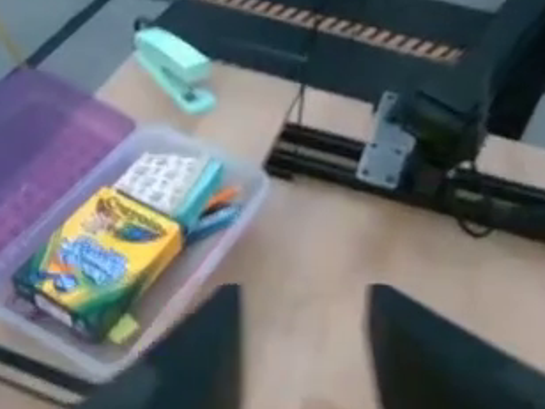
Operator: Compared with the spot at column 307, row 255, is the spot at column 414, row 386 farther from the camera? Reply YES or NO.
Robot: NO
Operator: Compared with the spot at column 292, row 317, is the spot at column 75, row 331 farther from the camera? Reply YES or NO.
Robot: NO
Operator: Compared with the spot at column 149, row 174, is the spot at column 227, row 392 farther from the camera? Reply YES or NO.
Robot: NO
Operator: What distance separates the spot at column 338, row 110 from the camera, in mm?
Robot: 823 mm
